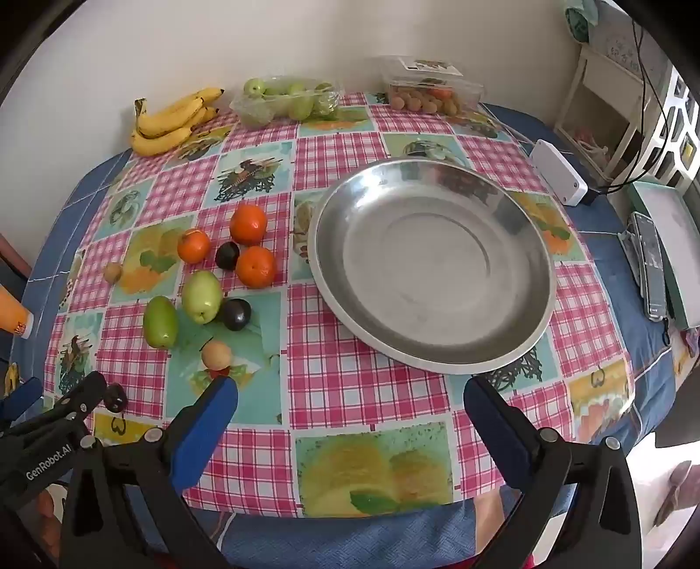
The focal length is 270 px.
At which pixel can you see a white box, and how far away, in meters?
(560, 173), 0.273 meters

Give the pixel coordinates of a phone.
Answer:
(652, 263)

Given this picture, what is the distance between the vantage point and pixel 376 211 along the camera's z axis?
268 mm

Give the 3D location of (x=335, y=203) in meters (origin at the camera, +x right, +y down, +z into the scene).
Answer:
(-0.013, -0.092, 0.242)

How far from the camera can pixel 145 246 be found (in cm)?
26.8

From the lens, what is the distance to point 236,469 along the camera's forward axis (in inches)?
6.45

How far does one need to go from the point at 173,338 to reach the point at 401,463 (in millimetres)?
213

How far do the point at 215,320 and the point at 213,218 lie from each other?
0.440 feet

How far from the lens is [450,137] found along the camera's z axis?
1.105 feet

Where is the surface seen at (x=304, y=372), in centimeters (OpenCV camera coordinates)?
(-3.4, 5.5, 20.1)

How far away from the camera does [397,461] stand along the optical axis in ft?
0.548

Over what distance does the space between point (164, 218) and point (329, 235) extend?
0.787ft

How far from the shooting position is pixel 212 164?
327 mm

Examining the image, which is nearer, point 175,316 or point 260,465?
point 260,465

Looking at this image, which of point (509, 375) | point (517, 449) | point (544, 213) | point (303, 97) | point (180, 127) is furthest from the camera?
point (180, 127)

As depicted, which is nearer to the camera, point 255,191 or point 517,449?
point 517,449

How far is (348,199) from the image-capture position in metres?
0.254

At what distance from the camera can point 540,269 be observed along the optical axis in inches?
8.31

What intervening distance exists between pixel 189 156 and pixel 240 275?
311 mm

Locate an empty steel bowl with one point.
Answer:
(433,267)
